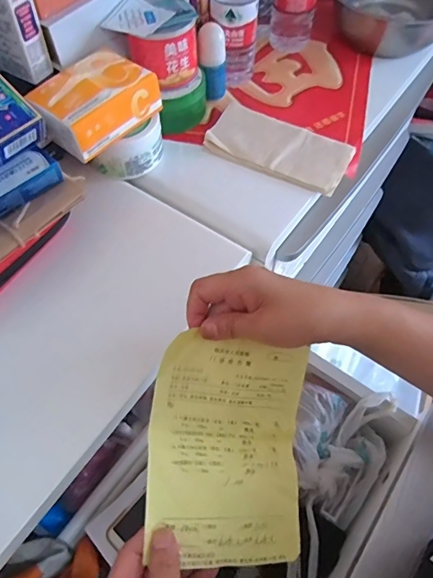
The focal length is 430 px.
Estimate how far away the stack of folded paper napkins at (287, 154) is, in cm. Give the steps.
Opposite edges: (214, 124), (344, 175)
True size: about 18.0 cm
Size in pixels = sqrt((344 - 214)^2 + (175 - 124)^2) = 140 px
Depth = focal length * true size / size in pixels = 430 * 18.0 / 140 = 55.3 cm
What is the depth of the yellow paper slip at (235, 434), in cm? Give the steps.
Opposite edges: (230, 339), (221, 567)
True size: about 18.7 cm
Size in pixels = sqrt((230 - 221)^2 + (567 - 339)^2) = 228 px
Depth = focal length * true size / size in pixels = 430 * 18.7 / 228 = 35.3 cm
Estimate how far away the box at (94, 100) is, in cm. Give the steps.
Opposite edges: (49, 138), (150, 71)
True size: about 13.2 cm
Size in pixels = sqrt((150 - 49)^2 + (138 - 71)^2) = 121 px
Depth = focal length * true size / size in pixels = 430 * 13.2 / 121 = 46.9 cm
